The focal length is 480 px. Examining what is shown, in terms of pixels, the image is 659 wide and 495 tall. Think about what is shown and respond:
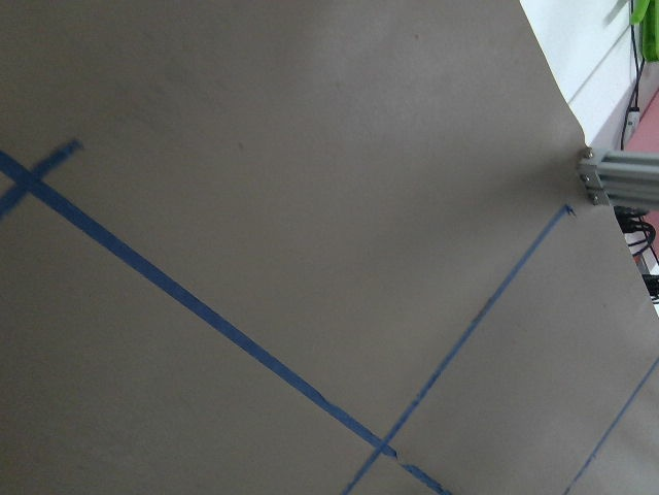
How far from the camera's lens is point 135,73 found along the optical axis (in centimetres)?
30.4

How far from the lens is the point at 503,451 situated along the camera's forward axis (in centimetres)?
60.3

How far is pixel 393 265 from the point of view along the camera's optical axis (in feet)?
1.461

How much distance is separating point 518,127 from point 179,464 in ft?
1.444

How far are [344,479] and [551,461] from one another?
1.175ft

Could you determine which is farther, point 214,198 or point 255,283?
point 255,283

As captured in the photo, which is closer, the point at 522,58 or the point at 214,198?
the point at 214,198

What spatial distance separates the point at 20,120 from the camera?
0.917 feet

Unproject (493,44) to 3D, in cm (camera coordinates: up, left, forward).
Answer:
(19.1, -15.2, 44.4)

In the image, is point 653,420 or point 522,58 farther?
point 653,420

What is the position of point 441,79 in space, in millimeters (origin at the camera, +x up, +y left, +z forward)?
(151, -98, 424)

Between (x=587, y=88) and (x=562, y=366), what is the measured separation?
1.274 ft

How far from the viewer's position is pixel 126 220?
0.321 m

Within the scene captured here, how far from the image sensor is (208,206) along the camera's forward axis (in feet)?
1.138

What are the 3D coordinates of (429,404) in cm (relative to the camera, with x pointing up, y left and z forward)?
(-16.6, -10.7, 51.4)

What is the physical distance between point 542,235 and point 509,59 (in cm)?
19.9

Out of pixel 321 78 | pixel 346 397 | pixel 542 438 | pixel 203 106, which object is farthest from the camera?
pixel 542 438

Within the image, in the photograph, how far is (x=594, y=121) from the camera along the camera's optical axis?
69.9 centimetres

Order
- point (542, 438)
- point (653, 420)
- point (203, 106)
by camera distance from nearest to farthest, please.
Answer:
point (203, 106)
point (542, 438)
point (653, 420)

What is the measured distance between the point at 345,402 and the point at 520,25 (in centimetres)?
39.5

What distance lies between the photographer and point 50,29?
0.910ft

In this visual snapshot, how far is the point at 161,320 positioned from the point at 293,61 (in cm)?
21.3

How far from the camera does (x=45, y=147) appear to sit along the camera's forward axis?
0.289 meters
